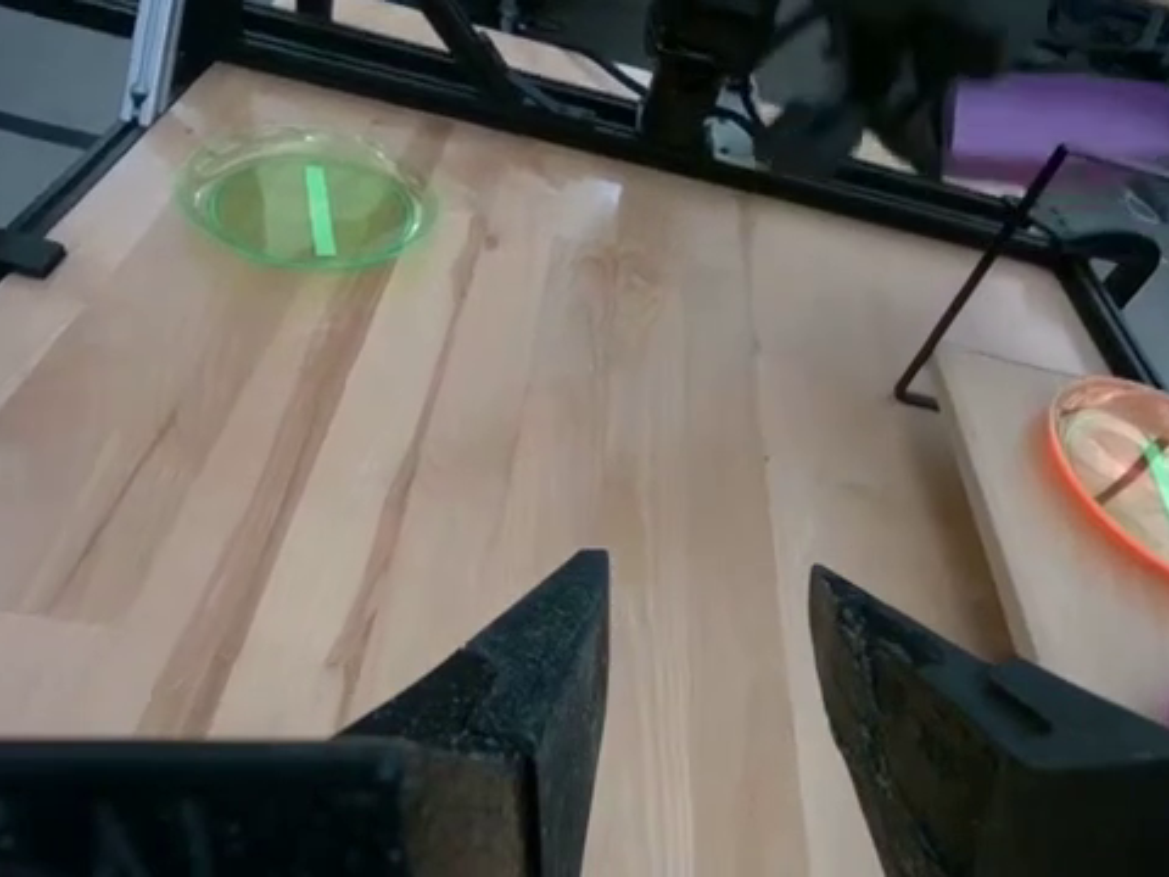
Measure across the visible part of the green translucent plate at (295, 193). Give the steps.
True span ≈ 15.4 cm
Opposite edges: (179, 199), (429, 199)
Span in the image = 429 - 179 = 250 px
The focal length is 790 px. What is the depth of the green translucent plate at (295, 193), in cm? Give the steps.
Distance from the camera = focal length · true span / span in the image = 790 · 15.4 / 250 = 48.7 cm
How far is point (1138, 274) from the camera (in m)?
0.70
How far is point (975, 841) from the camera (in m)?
0.06
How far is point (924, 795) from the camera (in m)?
0.07
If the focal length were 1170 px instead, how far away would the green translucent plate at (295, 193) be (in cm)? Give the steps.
Distance from the camera = focal length · true span / span in the image = 1170 · 15.4 / 250 = 72.1 cm
